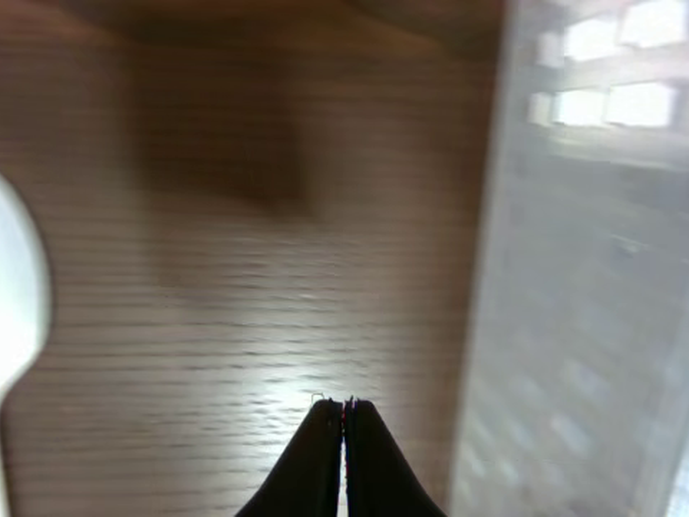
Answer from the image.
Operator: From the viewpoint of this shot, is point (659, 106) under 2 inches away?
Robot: Nope.
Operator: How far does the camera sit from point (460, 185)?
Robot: 14 centimeters.
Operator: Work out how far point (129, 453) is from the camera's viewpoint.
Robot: 14 centimeters.
